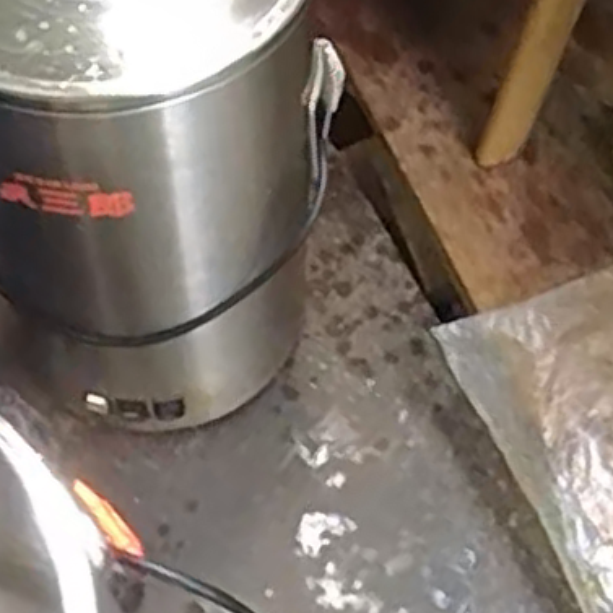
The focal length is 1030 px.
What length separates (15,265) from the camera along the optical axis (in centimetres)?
91.4

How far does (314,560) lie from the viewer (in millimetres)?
1072

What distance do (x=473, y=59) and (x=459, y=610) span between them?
64.9 cm

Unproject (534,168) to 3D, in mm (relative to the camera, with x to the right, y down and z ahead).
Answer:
(278, -169, 1251)

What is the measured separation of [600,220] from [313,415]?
1.331ft

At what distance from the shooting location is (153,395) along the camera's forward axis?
3.375 ft

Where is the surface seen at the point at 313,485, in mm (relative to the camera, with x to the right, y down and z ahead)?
(7, 190, 1118)

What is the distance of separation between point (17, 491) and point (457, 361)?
61.7 centimetres

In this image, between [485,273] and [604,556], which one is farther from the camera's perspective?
[485,273]

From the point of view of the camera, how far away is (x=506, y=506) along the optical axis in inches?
43.80

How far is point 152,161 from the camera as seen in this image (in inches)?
30.77

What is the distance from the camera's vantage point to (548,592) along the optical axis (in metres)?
1.06

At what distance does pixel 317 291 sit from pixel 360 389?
0.442 ft

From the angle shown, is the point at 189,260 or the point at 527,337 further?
the point at 527,337

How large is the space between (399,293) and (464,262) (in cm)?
12.7

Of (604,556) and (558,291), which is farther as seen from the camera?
(558,291)

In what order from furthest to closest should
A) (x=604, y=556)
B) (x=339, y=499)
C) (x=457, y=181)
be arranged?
(x=457, y=181) → (x=339, y=499) → (x=604, y=556)

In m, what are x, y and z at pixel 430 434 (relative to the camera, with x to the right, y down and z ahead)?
(0.136, 0.141, 1.152)

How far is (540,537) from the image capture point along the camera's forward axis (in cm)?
109.2

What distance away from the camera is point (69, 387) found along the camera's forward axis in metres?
1.05

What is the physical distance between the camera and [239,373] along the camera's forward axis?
110.9 centimetres

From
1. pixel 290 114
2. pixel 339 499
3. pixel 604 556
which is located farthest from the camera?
pixel 339 499

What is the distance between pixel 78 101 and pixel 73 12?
71 millimetres
